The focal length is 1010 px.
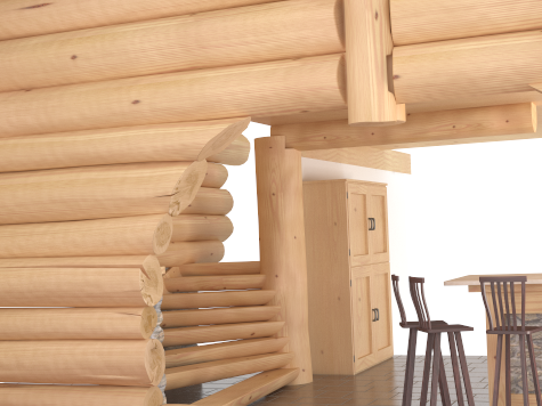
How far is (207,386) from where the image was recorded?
1189cm

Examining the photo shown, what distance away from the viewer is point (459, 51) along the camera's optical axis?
7738mm

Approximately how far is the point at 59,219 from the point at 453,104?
14.0 ft

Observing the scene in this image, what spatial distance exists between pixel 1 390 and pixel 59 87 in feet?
9.42

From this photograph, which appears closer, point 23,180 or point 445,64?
point 445,64

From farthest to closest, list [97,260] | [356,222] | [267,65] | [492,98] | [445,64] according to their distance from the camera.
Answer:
[356,222]
[492,98]
[97,260]
[267,65]
[445,64]

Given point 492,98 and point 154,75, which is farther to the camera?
point 492,98

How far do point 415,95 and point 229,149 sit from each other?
580cm

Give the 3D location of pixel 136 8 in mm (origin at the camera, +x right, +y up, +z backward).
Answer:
(-1175, 1692, -8881)

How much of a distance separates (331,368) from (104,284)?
4.46 meters

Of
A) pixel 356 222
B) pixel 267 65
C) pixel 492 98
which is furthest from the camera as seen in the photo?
pixel 356 222

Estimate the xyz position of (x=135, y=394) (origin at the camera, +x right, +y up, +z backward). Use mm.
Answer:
(-1192, -1678, -8793)

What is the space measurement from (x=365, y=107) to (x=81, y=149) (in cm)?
267

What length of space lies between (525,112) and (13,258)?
216 inches

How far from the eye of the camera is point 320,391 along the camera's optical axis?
11113 mm

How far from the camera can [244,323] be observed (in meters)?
11.6

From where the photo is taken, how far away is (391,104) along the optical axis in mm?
7970

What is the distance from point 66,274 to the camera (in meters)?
8.94

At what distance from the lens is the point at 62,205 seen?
360 inches

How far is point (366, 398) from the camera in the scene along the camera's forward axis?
10.5 m

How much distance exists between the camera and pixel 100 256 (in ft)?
29.8

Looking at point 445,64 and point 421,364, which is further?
point 421,364

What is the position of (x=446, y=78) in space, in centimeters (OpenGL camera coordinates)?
(133, 95, -777)
